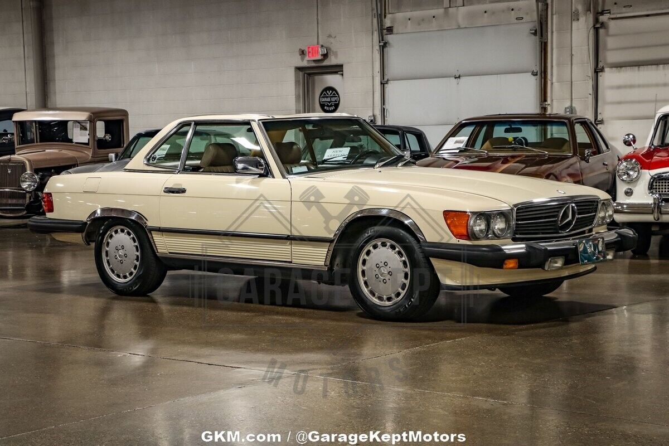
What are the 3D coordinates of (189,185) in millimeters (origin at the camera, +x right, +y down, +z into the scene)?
(-1149, -299, 7289)

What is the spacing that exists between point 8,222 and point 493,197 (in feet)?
40.4

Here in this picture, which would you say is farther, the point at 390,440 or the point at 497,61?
the point at 497,61

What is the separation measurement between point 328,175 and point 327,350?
1.73 meters

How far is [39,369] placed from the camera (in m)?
5.26

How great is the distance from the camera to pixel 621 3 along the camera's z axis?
15859 mm

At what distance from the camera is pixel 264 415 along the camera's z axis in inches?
165

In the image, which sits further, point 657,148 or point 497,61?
point 497,61

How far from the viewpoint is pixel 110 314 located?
7.03 metres

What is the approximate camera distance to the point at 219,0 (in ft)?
66.1

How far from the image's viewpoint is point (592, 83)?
52.9ft

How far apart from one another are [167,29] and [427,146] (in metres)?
9.01

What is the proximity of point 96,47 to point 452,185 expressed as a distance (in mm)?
17385

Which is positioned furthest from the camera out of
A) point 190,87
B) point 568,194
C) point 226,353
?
point 190,87

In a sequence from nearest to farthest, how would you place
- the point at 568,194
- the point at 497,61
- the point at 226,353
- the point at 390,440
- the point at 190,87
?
1. the point at 390,440
2. the point at 226,353
3. the point at 568,194
4. the point at 497,61
5. the point at 190,87

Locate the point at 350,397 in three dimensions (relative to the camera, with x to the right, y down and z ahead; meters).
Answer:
(0.08, 0.85, 4.49)

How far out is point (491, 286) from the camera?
6223mm

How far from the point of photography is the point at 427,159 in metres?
10.2

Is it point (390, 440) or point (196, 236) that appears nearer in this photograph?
point (390, 440)

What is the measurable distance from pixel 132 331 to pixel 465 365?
2.44 meters

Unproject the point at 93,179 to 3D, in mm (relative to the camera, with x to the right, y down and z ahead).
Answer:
(-2078, -377, 7906)

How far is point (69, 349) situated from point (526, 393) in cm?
289

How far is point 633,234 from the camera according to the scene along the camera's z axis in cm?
711
